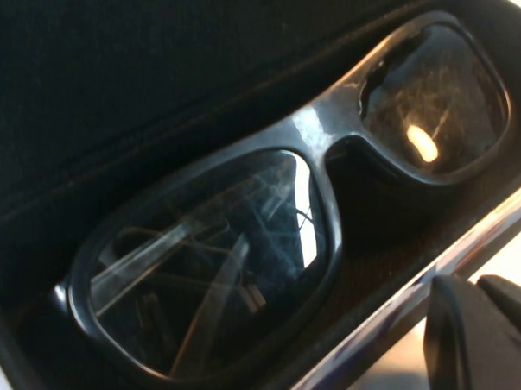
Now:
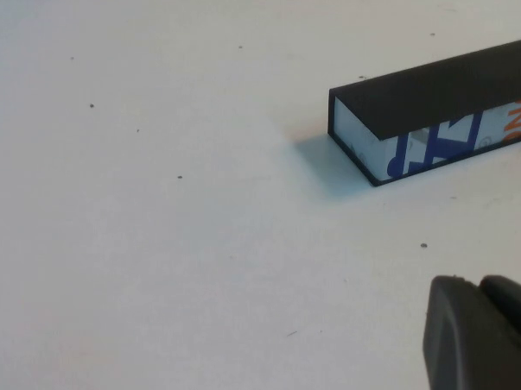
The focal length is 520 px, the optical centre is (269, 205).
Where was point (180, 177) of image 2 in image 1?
out of view
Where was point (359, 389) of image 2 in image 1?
out of view
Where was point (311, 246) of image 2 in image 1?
out of view
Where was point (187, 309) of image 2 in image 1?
out of view
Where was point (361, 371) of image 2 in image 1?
out of view
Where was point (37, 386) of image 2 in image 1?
out of view
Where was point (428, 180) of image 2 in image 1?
out of view
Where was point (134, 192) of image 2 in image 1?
out of view
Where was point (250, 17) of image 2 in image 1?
out of view
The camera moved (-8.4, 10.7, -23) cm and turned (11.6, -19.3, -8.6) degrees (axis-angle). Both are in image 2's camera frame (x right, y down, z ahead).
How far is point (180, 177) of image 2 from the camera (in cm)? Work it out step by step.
Match in image 1: out of view, so can't triangulate
Depth by eye ≈ 34.3 cm
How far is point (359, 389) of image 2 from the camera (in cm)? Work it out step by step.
Match in image 1: out of view, so can't triangulate
Depth by eye ≈ 22.8 cm
